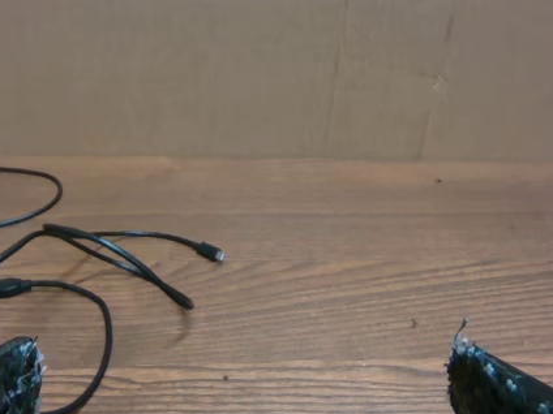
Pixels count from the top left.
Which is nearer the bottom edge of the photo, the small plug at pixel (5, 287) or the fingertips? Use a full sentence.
The fingertips are closer to the bottom edge than the small plug at pixel (5, 287).
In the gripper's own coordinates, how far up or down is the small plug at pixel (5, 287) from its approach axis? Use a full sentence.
The gripper's vertical error to the small plug at pixel (5, 287), expressed in its own frame, is 0.14 m down.
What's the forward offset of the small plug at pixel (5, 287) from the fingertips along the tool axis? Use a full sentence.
Ignoring sideways offset, the small plug at pixel (5, 287) is ahead of the fingertips along the gripper's pointing direction by 0.22 m.
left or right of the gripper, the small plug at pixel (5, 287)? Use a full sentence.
Horizontally, the small plug at pixel (5, 287) is offset from the gripper to the left.
